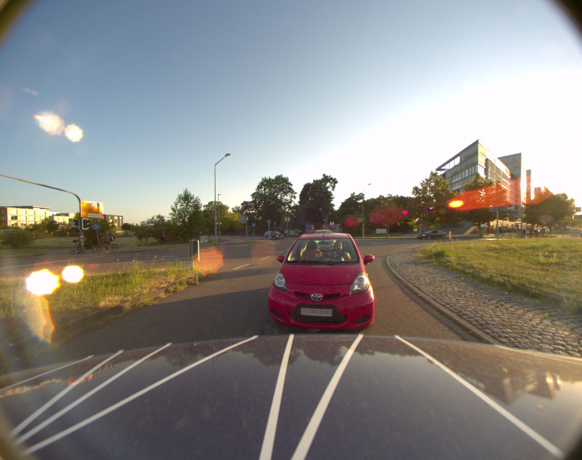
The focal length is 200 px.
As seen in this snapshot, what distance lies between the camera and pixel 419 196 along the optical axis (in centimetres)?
4270

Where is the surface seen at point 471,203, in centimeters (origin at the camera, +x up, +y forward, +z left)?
(570, 4003, -3521)

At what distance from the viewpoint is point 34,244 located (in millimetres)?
25339

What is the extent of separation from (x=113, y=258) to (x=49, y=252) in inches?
422

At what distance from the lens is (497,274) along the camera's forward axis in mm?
5845

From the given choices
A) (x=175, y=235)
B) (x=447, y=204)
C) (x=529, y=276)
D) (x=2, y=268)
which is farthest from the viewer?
(x=447, y=204)

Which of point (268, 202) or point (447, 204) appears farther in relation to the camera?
point (268, 202)

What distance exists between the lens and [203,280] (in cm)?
672

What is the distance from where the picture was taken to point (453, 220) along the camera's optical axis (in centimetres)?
3789

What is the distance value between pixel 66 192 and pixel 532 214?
85.5 m

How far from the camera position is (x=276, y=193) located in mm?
67022

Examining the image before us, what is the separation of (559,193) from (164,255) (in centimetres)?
9023

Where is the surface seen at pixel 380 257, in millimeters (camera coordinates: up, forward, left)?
(-1410, 11659, -5056)

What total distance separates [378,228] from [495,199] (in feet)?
93.4

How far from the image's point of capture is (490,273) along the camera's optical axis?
19.8 feet

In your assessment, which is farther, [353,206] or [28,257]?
[353,206]

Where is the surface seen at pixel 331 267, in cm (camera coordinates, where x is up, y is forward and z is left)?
(-76, 437, -84)

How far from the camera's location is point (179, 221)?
29240 mm

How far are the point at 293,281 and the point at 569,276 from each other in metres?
7.97

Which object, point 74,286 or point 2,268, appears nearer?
point 74,286

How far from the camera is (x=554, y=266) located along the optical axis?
6341 millimetres

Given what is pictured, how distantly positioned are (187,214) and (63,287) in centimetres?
2562

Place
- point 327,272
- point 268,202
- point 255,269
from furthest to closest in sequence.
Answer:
1. point 268,202
2. point 255,269
3. point 327,272
